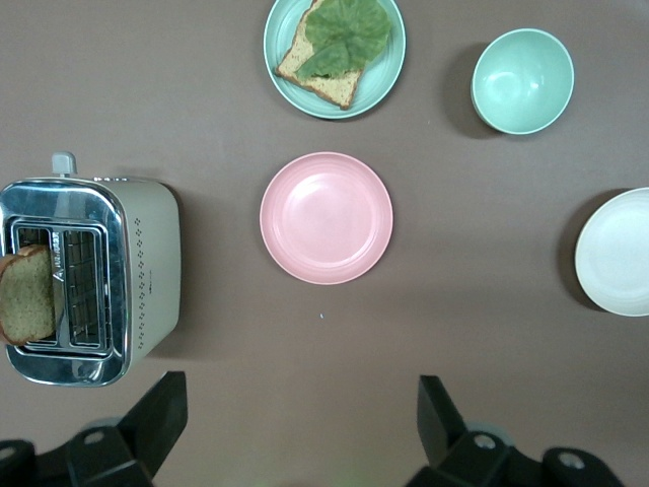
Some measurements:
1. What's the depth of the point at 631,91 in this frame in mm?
568 mm
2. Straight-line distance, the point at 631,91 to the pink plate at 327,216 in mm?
480 mm
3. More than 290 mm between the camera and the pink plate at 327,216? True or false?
true
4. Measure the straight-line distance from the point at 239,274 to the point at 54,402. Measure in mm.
397 mm
